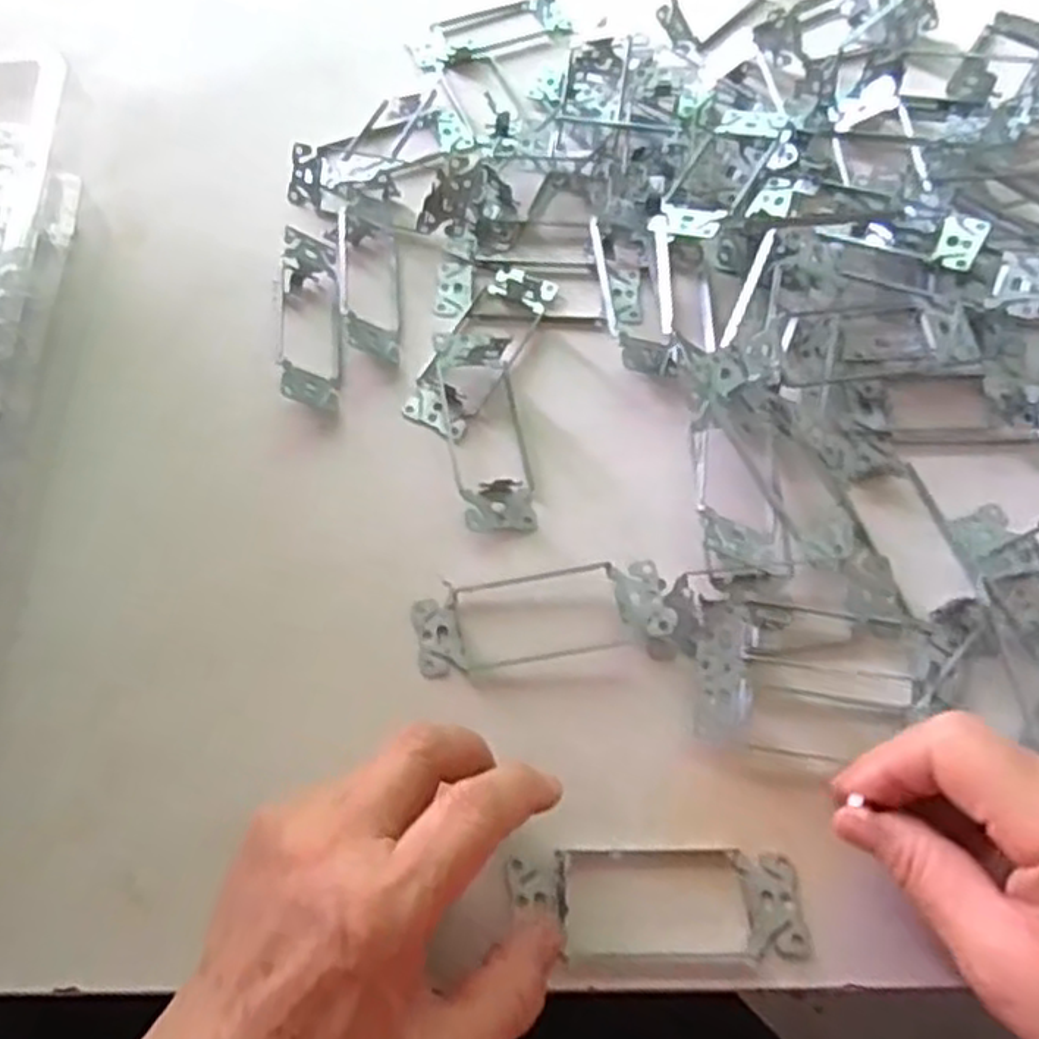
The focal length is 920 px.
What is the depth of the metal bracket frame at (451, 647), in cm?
39.6
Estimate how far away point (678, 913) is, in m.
0.338
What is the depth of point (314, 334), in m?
0.461
